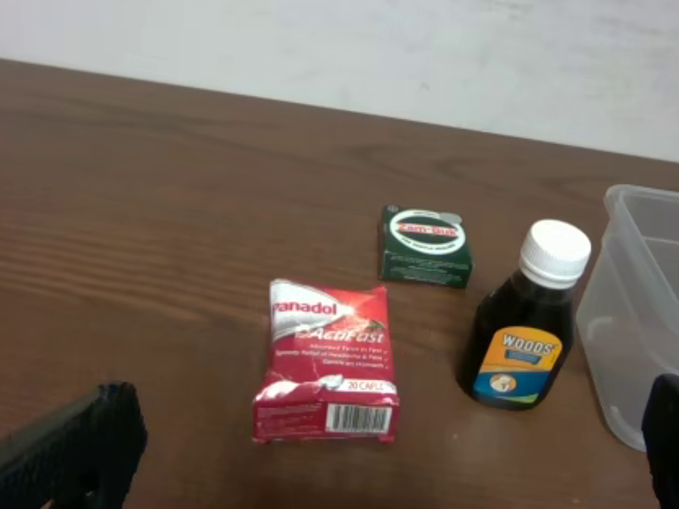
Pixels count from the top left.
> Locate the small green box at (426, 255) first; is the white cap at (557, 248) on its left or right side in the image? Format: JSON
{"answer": "right"}
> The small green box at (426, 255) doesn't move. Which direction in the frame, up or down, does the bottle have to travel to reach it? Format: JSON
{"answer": "up"}
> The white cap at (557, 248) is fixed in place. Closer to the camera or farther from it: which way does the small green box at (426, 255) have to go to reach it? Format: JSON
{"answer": "closer"}
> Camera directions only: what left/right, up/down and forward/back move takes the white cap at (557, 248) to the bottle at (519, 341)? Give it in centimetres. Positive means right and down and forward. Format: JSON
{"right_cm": -1.0, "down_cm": 4.8, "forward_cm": 2.6}
